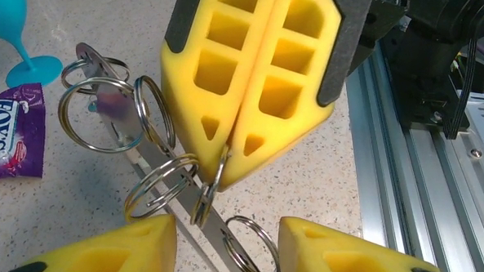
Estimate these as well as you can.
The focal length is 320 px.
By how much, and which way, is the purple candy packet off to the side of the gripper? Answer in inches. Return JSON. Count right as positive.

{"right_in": -9.5}

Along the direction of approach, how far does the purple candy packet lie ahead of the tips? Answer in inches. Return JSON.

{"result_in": 8.8}

